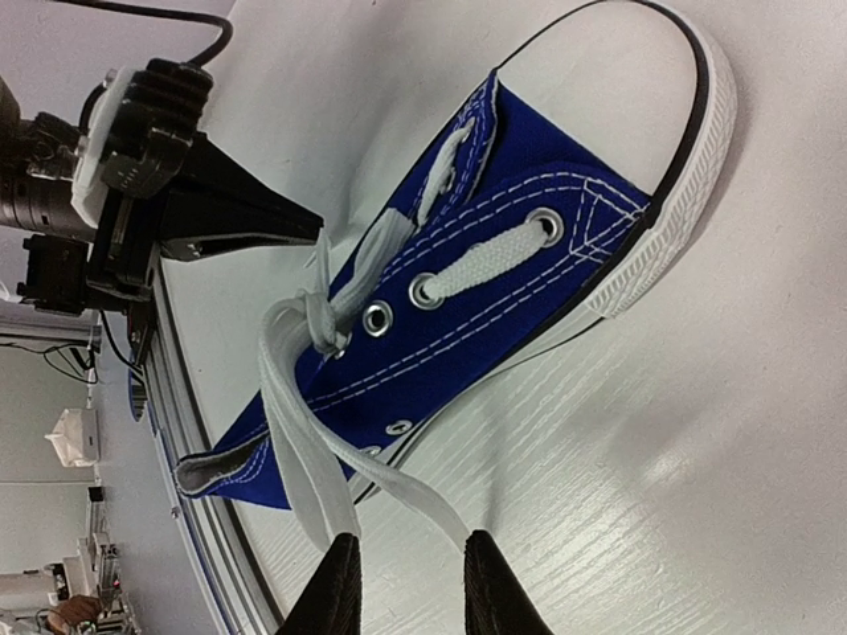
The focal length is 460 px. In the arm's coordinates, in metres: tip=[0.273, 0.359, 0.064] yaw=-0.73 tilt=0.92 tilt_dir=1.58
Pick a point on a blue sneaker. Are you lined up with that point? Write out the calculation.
Blue sneaker: pixel (563, 185)
Where the gripper would land, going straight down: (549, 493)
Error right in the image ≈ 0.030 m
Error up in the image ≈ 0.082 m
Image right, in the arm's axes = (cos(yaw), sin(yaw)) = (cos(-0.73), sin(-0.73)) = (0.745, -0.667)
Image up, in the arm's axes = (-sin(yaw), cos(yaw)) = (0.667, 0.745)
Move = error right × image right + error up × image up = 0.030 × (0.745, -0.667) + 0.082 × (0.667, 0.745) = (0.077, 0.041) m
Goal = tip + move = (0.273, 0.359) + (0.077, 0.041) = (0.350, 0.400) m
Distance to move = √(0.077² + 0.041²) = 0.087 m
Lined up (within 0.02 m)? 0.087 ≥ 0.02, so no
